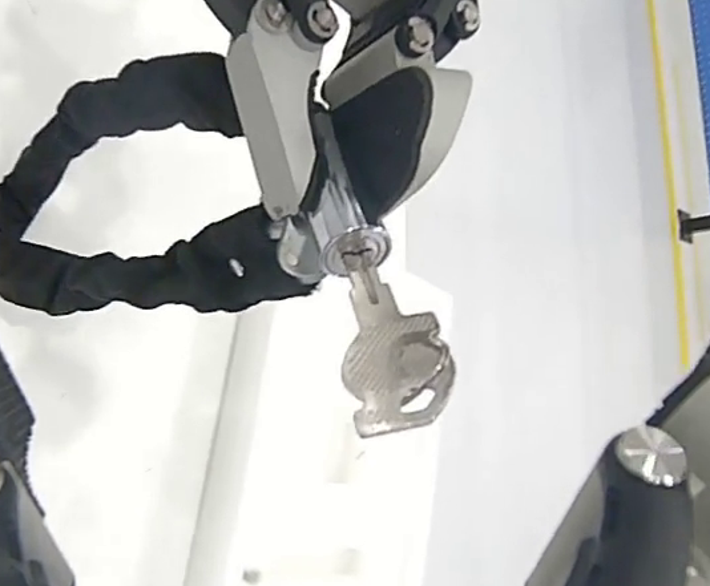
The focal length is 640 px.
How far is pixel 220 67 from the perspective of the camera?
20.4 centimetres

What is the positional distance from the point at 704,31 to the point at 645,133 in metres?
0.889

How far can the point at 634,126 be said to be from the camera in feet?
8.923

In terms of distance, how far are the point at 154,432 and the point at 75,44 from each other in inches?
10.46

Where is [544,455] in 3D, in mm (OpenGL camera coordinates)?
(555, -487, -1905)

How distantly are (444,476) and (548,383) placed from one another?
57.5 cm

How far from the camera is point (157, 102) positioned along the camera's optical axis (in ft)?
0.708

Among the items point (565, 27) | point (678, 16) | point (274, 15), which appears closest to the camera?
point (274, 15)

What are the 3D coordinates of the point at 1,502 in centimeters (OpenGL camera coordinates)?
(-4.7, -2.8, -8.1)

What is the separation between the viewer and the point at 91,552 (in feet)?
1.284

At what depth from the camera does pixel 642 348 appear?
2.527 meters

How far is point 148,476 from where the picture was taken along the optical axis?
42.2cm

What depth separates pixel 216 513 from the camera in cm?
45.4

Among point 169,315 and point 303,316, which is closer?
point 169,315

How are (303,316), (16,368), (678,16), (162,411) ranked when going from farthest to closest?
1. (678,16)
2. (303,316)
3. (162,411)
4. (16,368)

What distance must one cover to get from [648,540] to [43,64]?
1.412 feet

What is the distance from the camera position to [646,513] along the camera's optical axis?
0.251 feet

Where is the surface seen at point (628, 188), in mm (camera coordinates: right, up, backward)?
(1117, 432, -2610)

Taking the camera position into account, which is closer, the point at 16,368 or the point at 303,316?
the point at 16,368

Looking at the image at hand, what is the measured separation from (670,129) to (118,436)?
3.305 m

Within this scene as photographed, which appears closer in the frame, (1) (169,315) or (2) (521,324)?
(1) (169,315)

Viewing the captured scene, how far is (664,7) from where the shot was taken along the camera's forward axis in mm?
3229

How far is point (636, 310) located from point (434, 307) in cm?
220.0
